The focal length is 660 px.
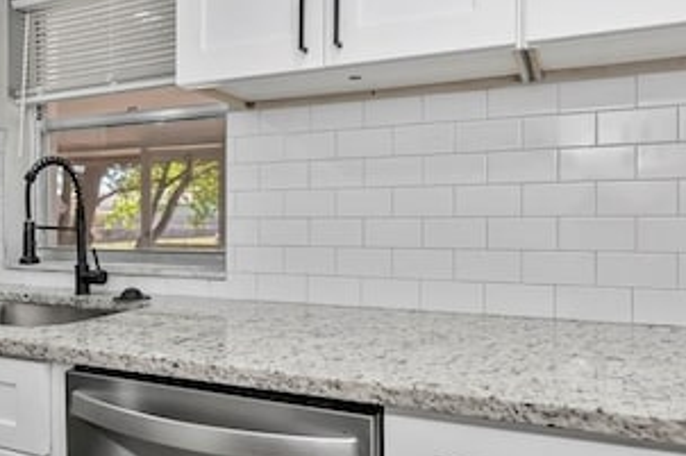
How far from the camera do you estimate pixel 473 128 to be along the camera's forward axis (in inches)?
63.7

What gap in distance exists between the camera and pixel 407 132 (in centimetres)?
169

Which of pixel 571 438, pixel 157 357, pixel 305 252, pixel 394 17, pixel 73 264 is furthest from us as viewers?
pixel 73 264

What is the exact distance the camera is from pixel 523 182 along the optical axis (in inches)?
62.1

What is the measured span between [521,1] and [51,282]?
175 centimetres

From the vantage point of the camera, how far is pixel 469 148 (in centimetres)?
162

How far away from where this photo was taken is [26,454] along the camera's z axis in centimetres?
127

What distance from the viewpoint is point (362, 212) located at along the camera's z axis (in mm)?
1747

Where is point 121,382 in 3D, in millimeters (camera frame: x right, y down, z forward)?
(-406, 280, 1181)

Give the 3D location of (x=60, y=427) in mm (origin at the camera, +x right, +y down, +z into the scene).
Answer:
(-549, 385, 1246)

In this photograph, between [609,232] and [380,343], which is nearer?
[380,343]

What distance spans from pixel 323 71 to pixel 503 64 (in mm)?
389

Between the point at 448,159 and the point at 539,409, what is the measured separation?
33.6 inches

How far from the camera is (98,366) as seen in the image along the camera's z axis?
1198 mm

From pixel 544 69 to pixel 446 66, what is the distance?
0.77 ft

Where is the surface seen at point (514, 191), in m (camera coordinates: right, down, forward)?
(0.40, -0.09, 1.59)

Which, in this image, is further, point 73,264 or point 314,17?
point 73,264

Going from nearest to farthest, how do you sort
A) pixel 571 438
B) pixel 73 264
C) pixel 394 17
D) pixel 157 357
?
pixel 571 438, pixel 157 357, pixel 394 17, pixel 73 264

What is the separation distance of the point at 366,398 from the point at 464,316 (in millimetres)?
656

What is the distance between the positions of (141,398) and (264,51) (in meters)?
0.79

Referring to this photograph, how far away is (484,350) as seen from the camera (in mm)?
1217

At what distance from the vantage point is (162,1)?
6.84 feet

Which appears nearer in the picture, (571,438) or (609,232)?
(571,438)
